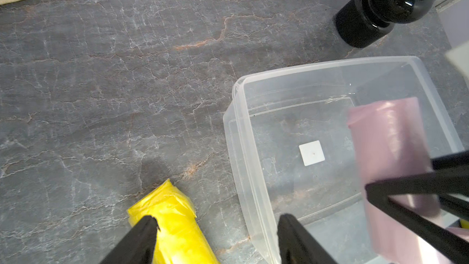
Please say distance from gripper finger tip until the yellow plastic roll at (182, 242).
10.9 centimetres
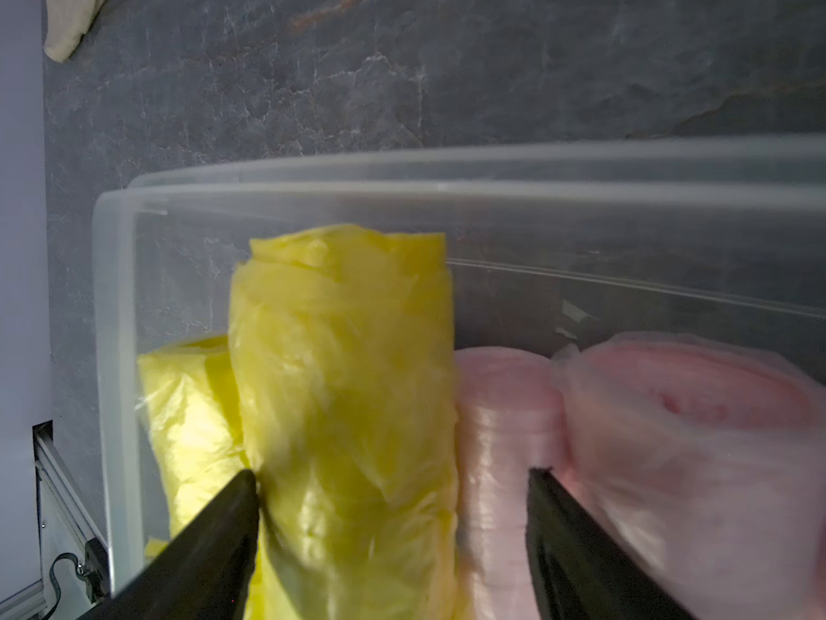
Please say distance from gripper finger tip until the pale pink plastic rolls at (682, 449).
6.6 centimetres
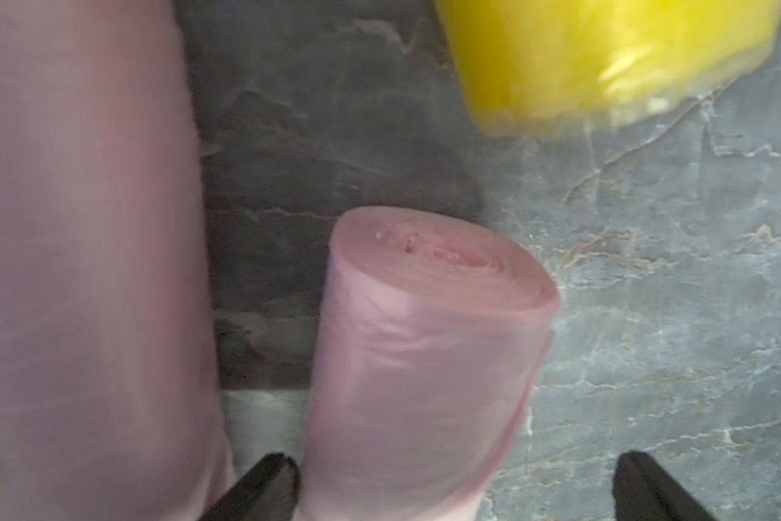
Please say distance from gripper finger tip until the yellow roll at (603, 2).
9.3 centimetres
